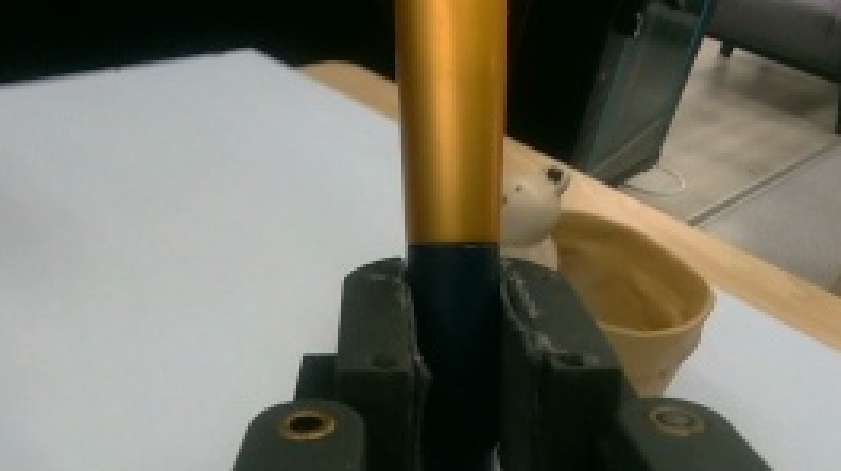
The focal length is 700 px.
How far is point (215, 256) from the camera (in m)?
0.347
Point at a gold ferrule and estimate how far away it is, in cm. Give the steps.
Pixel: (450, 189)
Edges: (402, 101), (504, 101)
Size in the image = 504 - 402 = 102 px
Physical size ~ 1.2 cm
Distance = focal length * physical size / size in the image = 700 * 1.2 / 102 = 8.2 cm
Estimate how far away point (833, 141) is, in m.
2.712
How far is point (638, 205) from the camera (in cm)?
49.9
